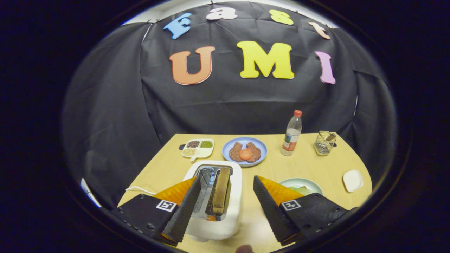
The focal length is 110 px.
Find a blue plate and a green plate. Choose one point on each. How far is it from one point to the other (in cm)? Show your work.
Blue plate: at (243, 140), depth ≈ 59.9 cm
Green plate: at (296, 182), depth ≈ 30.3 cm
Difference across the image ≈ 21.9 cm
Depth difference = 59.9 - 30.3 = 29.6 cm
Distance = √(difference across the image² + depth difference²) = √(21.9² + 29.6²) = 36.8 cm
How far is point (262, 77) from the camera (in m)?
0.641
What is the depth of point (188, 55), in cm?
58.6
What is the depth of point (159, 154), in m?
0.544
